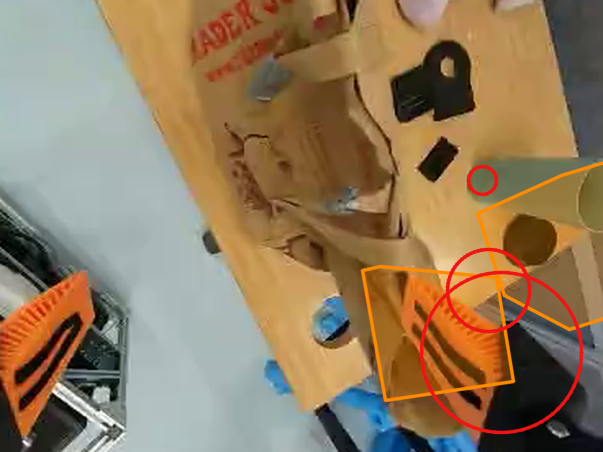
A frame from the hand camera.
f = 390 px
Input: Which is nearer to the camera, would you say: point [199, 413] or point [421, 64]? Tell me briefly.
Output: Should be point [421, 64].
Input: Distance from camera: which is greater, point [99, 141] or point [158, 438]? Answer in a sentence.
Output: Point [158, 438], it's more distant.
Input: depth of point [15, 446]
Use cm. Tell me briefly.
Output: About 11.4 centimeters.
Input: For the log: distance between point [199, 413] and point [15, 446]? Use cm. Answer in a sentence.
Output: The distance is about 133.8 centimeters.
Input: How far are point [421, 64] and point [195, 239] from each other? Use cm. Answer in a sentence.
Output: I get 82.9 centimeters.
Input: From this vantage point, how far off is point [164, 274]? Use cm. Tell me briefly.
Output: About 115.8 centimeters from the camera.
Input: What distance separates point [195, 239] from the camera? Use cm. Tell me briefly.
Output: Roughly 117.3 centimeters.
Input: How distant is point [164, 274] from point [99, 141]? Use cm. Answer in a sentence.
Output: They're about 43.5 centimeters apart.
